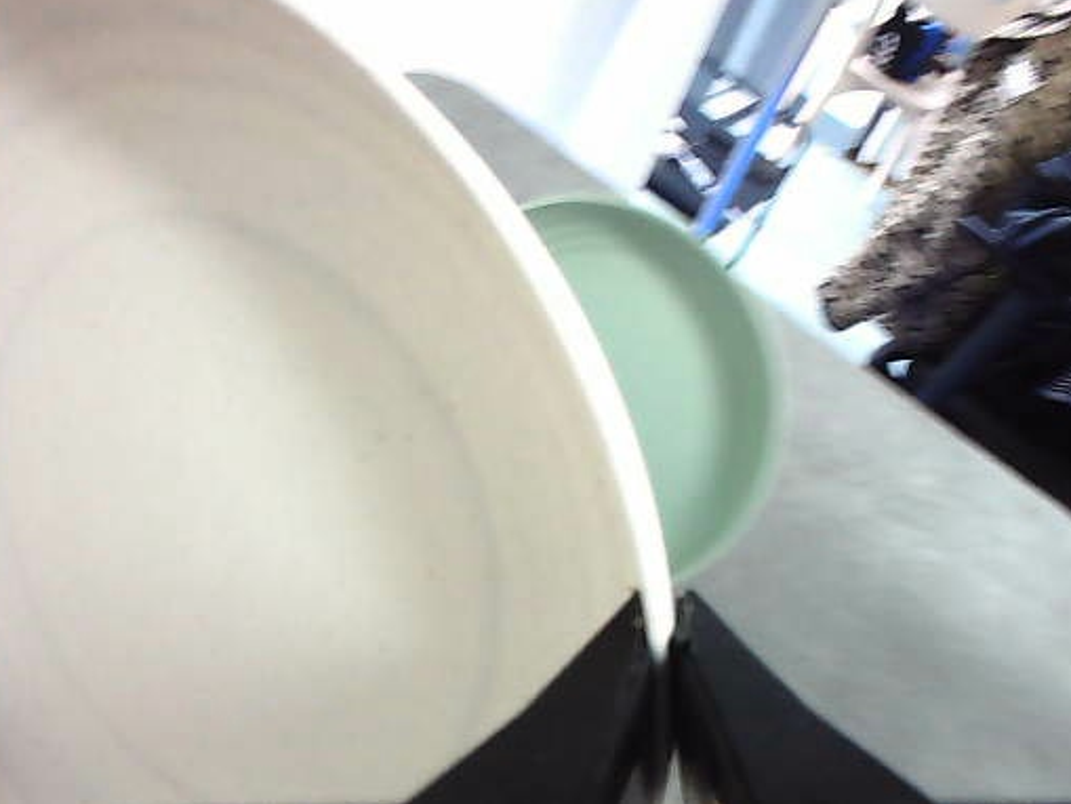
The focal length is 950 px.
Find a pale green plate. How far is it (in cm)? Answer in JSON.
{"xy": [686, 344], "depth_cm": 46.8}
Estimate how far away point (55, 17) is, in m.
0.14
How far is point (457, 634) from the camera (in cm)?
15.7
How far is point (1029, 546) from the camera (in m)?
0.73
